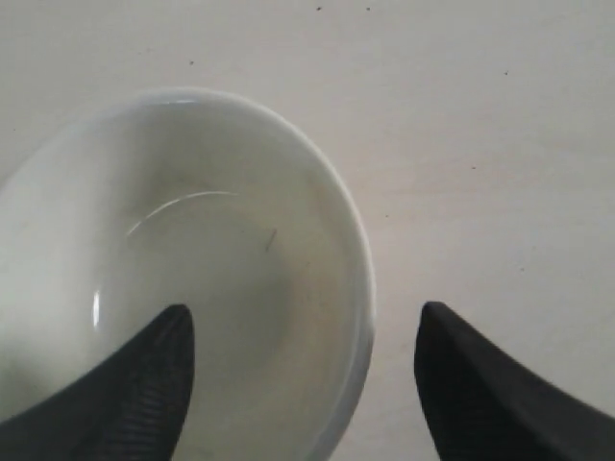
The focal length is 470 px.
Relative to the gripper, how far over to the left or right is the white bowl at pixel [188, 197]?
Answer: 42 mm left
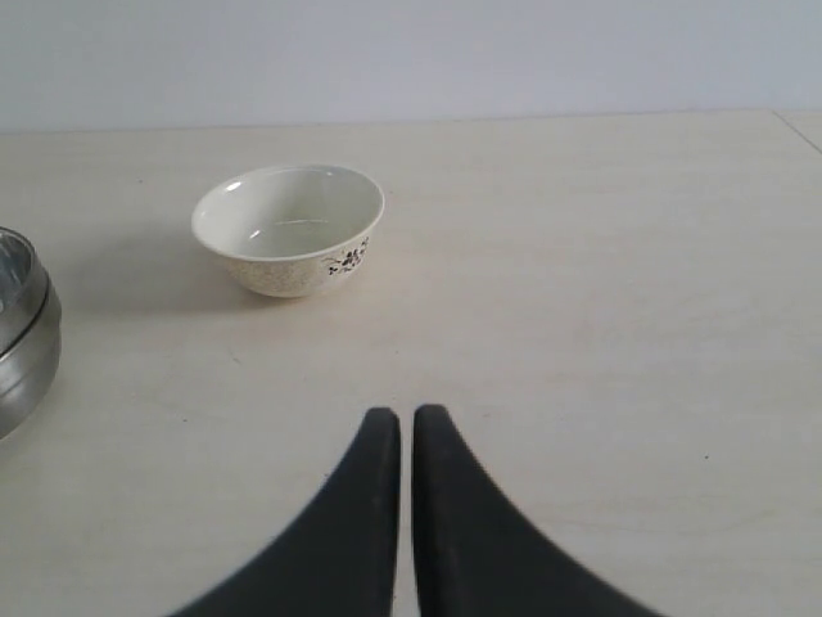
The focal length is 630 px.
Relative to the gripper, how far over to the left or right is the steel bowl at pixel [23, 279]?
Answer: 196 mm left
